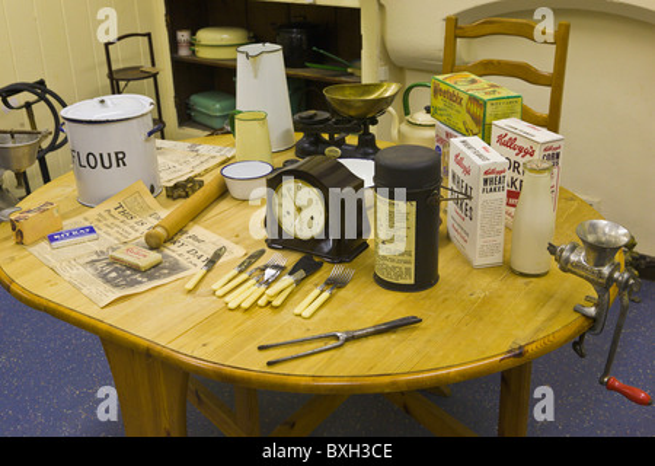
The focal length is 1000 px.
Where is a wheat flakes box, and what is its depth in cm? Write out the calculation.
Pixel: (482, 203)
Edge pixels: (473, 136), (482, 265)
Size in the image = √((482 − 473)² + (265 − 136)²) = 129 px
Real size ≈ 24.7 cm
Depth = focal length × real size ÷ size in the image = 1000 × 24.7 ÷ 129 = 191.5 cm
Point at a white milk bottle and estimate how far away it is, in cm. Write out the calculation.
Pixel: (533, 222)
Edge pixels: (529, 274), (539, 160)
Size in the image = √((539 − 529)² + (274 − 160)²) = 114 px
Real size ≈ 21.1 cm
Depth = focal length × real size ÷ size in the image = 1000 × 21.1 ÷ 114 = 185.1 cm
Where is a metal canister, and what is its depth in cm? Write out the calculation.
Pixel: (406, 217)
Edge pixels: (406, 290), (408, 144)
Size in the image = √((408 − 406)² + (290 − 144)²) = 146 px
Real size ≈ 26.3 cm
Depth = focal length × real size ÷ size in the image = 1000 × 26.3 ÷ 146 = 180.1 cm
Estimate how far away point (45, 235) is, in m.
2.146
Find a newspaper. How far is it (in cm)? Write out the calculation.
Pixel: (128, 230)
Edge pixels: (37, 257), (240, 246)
Size in the image = √((240 − 37)² + (257 − 246)²) = 203 px
Real size ≈ 41.9 cm
Depth = focal length × real size ÷ size in the image = 1000 × 41.9 ÷ 203 = 206.4 cm
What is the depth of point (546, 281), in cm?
190.3
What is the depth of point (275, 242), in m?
2.065
